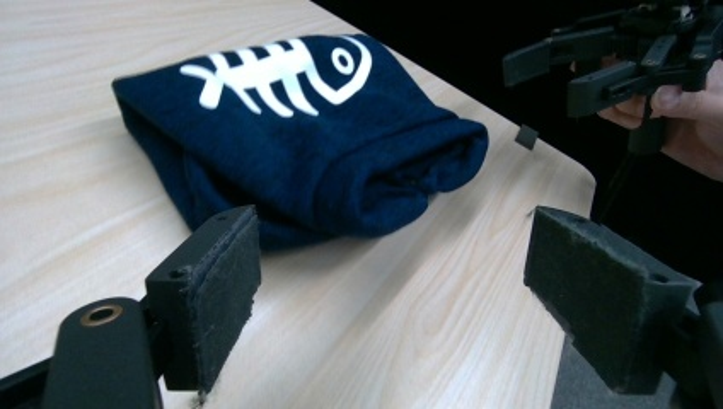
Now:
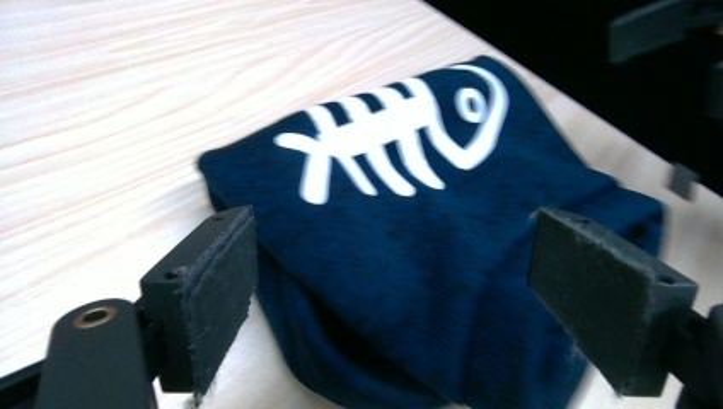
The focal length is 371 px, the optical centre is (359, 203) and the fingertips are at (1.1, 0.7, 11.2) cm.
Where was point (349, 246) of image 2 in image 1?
[234, 133]
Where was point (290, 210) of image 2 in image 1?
[189, 109]
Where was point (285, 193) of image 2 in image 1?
[185, 99]
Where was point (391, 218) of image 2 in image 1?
[272, 126]
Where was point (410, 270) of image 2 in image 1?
[282, 150]
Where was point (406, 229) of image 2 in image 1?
[283, 132]
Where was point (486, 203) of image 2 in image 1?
[350, 123]
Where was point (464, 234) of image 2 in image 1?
[329, 135]
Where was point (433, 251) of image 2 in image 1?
[303, 142]
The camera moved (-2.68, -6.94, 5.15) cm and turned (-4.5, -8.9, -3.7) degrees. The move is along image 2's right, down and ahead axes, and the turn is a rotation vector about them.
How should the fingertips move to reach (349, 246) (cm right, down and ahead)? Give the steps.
Same point in image 1: (234, 133)
Lens distortion: small
Corrected for the turn = (234, 133) rotated by (4.5, 8.9, 3.7) degrees = (299, 100)
Shift in y = 100 - 246 = -146 px
Pixels from centre = 100 - 203 = -103 px
Depth = (focal length × move down - pixels from centre × move ahead) / shift = (371 × (-6.94) - (-103) × 5.15) / (-146) = (-2574.74 - (-530.45)) / (-146) = -2044.29 / (-146) = 14.0 cm
Right of the camera = (x - centre x) × depth / focal length = (349 - 359) × 14.0 / 371 = -0.4 cm
Down from the camera = (y - centre y) × depth / focal length = (246 - 203) × 14.0 / 371 = 1.6 cm
From the fingertips = (right, down, depth) - fingertips = (-0.4, 1.6, 14.0) - (1.1, 0.7, 11.2) = (-1.5, 0.9, 2.8) cm
Between the fingers? no
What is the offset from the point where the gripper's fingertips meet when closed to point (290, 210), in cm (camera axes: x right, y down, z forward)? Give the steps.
Same point in image 1: (189, 109)
Lens distortion: small
Corrected for the turn = (189, 109) rotated by (4.5, 8.9, 3.7) degrees = (258, 75)
Shift in y = 75 - 210 = -135 px
Pixels from centre = 75 - 203 = -128 px
Depth = (focal length × move down - pixels from centre × move ahead) / shift = (371 × (-6.94) - (-128) × 5.15) / (-135) = (-2574.74 - (-659.2)) / (-135) = -1915.54 / (-135) = 14.2 cm
Right of the camera = (x - centre x) × depth / focal length = (290 - 359) × 14.2 / 371 = -2.6 cm
Down from the camera = (y - centre y) × depth / focal length = (210 - 203) × 14.2 / 371 = 0.3 cm
From the fingertips = (right, down, depth) - fingertips = (-2.6, 0.3, 14.2) - (1.1, 0.7, 11.2) = (-3.7, -0.4, 3.0) cm
Between the fingers? no
